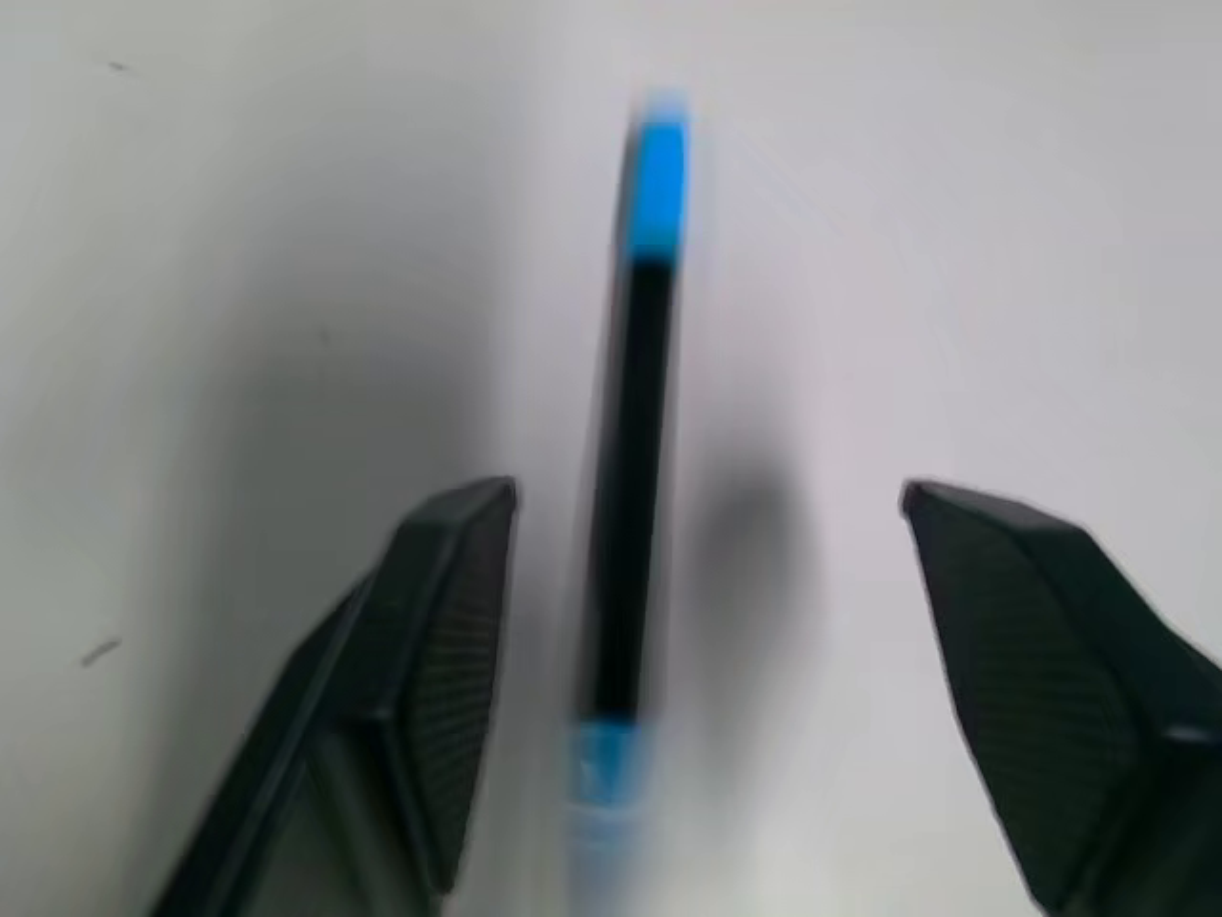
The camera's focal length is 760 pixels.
### What depth would a depth sensor at the camera report for the bright blue cap seen at x=657, y=182?
The depth is 15.1 cm.

### What depth would a depth sensor at the camera report for the marker seen at x=631, y=478?
The depth is 13.2 cm.

### In the real world, how wide is the bright blue cap seen at x=657, y=182?
Around 1.1 cm across.

### In the actual world, the bright blue cap seen at x=657, y=182 is how far from the marker seen at x=631, y=478?
Somewhere around 6.2 cm.

